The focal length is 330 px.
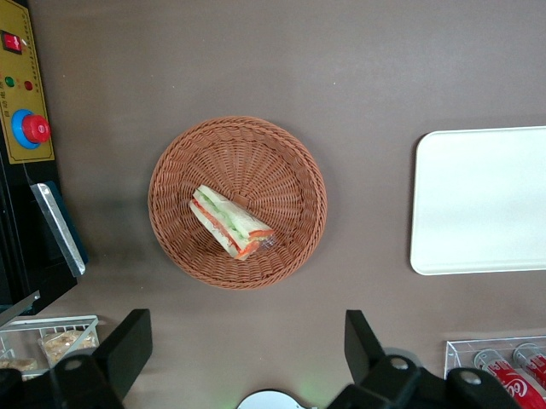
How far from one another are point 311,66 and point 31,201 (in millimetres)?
481

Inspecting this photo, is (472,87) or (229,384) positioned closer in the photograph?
(472,87)

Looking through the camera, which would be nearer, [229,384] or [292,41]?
[292,41]

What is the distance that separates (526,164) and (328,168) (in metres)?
0.346

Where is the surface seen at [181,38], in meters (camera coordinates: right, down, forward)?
(-0.151, -0.274, 0.528)

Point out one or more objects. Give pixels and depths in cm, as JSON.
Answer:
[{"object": "basket", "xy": [294, 166], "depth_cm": 55.2}]

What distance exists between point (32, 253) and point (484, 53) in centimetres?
77.0

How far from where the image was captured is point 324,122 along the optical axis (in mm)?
560

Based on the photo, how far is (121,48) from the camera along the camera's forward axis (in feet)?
1.747

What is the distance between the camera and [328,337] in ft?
2.184

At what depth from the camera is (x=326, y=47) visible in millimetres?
530

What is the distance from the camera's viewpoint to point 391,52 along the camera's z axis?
0.532 meters

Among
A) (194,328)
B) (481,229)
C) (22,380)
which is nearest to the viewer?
(22,380)

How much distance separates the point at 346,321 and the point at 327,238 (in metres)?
0.474

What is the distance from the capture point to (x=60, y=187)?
0.579 meters

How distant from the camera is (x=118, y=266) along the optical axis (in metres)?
0.627

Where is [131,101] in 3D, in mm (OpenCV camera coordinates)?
(-241, -180, 552)

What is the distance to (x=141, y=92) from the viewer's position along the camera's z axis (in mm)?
549
